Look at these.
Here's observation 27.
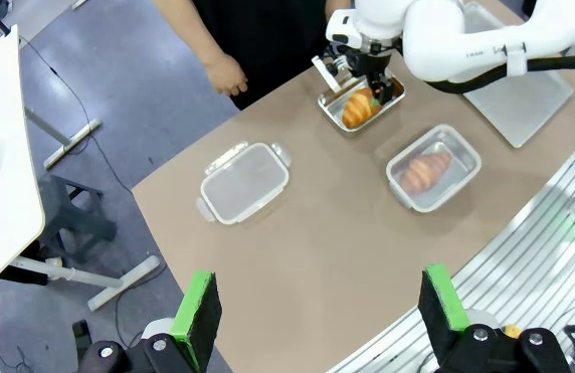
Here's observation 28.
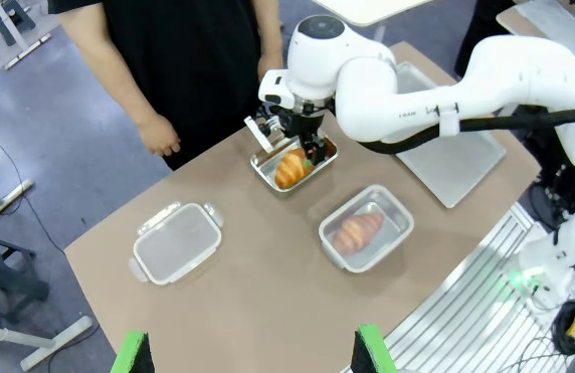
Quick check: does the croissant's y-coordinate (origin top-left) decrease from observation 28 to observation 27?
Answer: yes
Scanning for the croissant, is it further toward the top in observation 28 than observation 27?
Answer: no
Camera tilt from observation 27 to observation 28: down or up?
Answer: up
